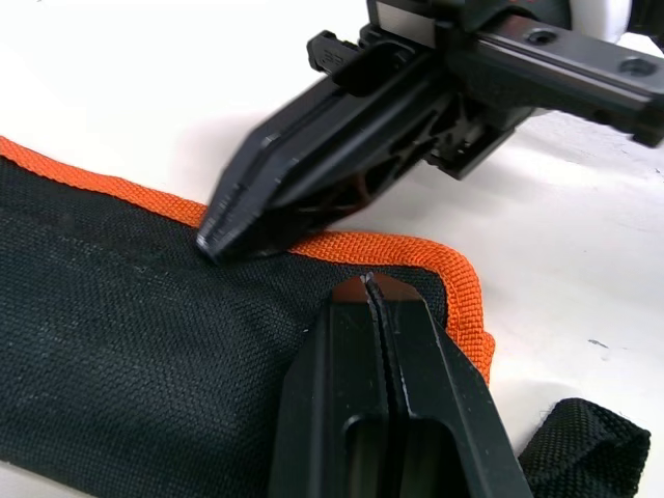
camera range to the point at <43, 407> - 3.0 inches
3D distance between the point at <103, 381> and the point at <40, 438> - 0.6 inches
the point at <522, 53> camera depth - 3.4 inches
